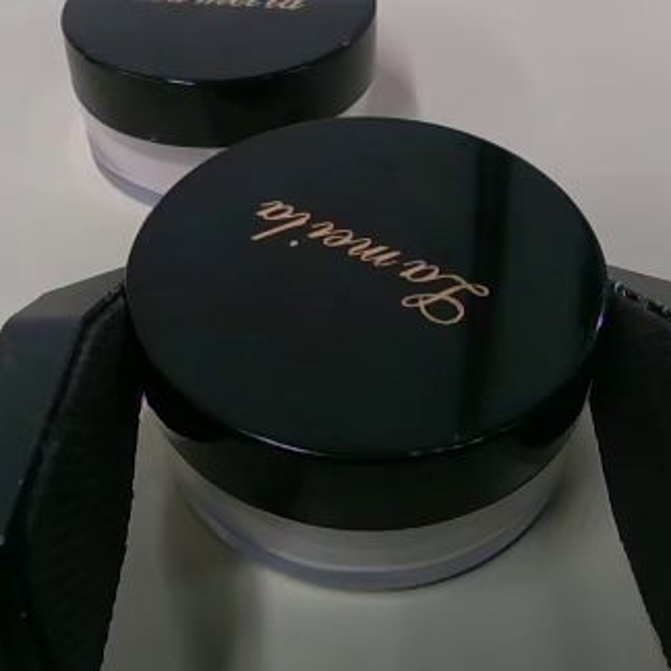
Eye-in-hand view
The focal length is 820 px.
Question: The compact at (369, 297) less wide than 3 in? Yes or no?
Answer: Yes

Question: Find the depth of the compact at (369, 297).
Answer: 3.3 in

